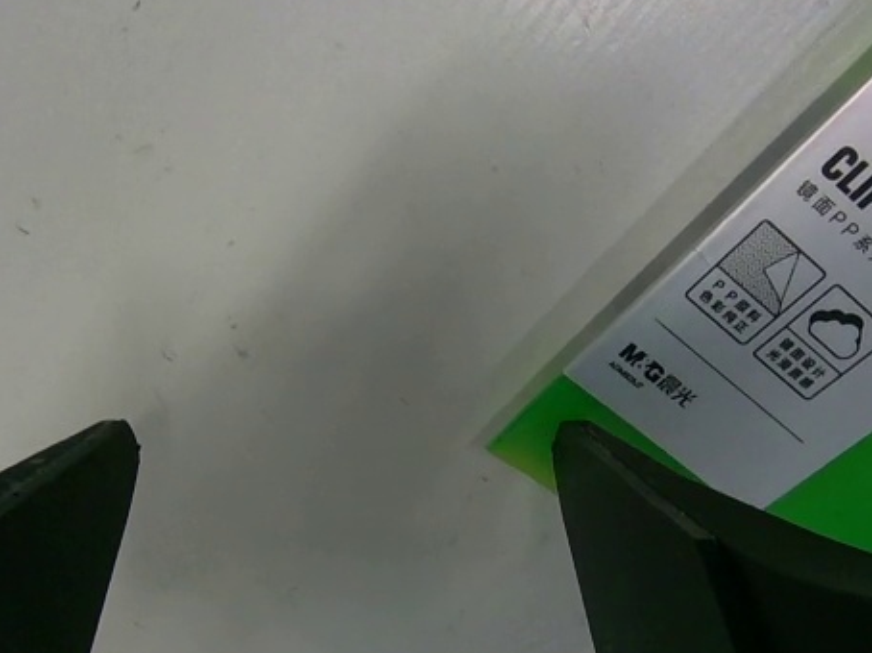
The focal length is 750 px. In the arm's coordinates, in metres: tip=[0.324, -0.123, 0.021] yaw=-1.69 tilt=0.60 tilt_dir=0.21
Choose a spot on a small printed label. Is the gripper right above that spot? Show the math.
Small printed label: pixel (824, 306)
Going straight down, the gripper lands at: (369, 394)
Offset right in the image ≈ 0.091 m
Offset up in the image ≈ 0.025 m
Image right, in the arm's axes = (cos(yaw), sin(yaw)) = (cos(-1.69), sin(-1.69)) = (-0.119, -0.993)
Image up, in the arm's axes = (-sin(yaw), cos(yaw)) = (0.993, -0.119)
Move = offset right × image right + offset up × image up = 0.091 × (-0.119, -0.993) + 0.025 × (0.993, -0.119) = (0.014, -0.093) m
New position = tip + move = (0.324, -0.123) + (0.014, -0.093) = (0.338, -0.216) m
Distance to move = √(0.014² + (-0.093)²) = 0.094 m
Lined up (within 0.02 m)? 0.094 ≥ 0.02, so no
